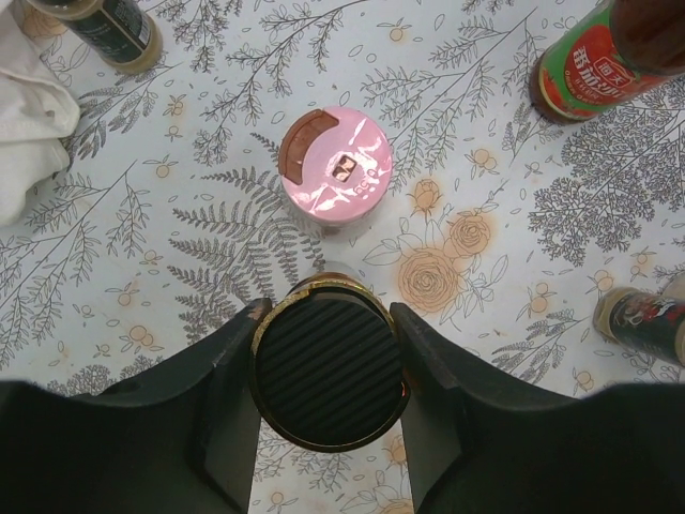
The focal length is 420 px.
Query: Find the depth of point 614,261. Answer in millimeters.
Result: 280 millimeters.
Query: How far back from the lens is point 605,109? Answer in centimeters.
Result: 24.2 centimeters.
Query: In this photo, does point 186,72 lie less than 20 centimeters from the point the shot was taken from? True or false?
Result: False.
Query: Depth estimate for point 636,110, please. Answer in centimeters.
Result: 27.7 centimeters.
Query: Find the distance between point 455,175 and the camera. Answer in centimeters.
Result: 27.6 centimeters.
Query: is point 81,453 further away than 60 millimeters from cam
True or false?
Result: False.
